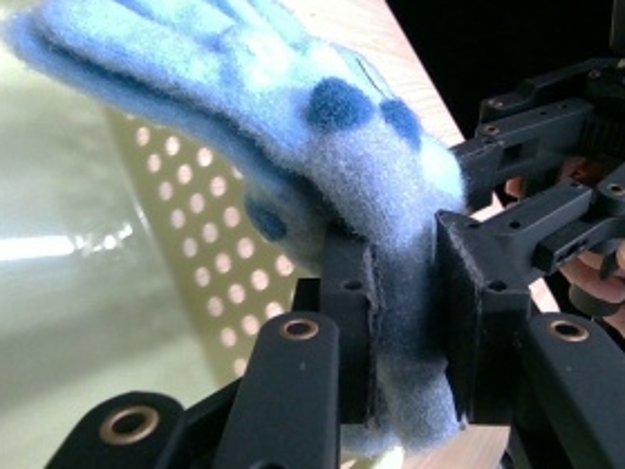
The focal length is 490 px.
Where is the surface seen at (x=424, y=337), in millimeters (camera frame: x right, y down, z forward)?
(21, 19, 89)

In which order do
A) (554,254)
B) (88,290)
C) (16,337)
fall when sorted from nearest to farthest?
(554,254) → (16,337) → (88,290)

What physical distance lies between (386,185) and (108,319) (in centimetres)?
17.0

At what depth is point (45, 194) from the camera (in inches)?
8.74

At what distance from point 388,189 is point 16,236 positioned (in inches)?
7.01

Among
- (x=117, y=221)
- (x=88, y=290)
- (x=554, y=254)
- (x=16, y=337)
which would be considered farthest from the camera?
(x=117, y=221)

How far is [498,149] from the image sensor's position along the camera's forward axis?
164 mm

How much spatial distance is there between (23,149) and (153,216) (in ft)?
0.20

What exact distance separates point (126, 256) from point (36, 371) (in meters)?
0.06

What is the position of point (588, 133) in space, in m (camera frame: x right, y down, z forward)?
(0.108, -0.040, 0.179)

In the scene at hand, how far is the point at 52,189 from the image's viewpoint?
0.739ft

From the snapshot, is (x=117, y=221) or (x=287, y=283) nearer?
(x=287, y=283)

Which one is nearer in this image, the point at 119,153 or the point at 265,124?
the point at 265,124

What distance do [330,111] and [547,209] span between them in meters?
0.07

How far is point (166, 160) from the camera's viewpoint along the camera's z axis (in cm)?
23.8

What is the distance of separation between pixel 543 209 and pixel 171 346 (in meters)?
0.17

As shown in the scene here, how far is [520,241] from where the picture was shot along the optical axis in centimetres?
11.4

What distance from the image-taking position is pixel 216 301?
230 mm

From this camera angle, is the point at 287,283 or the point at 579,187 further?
the point at 287,283

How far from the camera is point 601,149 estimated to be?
17.9 centimetres

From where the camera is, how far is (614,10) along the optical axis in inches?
6.82

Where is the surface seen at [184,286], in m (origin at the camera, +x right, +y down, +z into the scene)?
(-0.060, 0.024, 0.240)

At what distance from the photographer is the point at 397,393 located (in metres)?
0.09
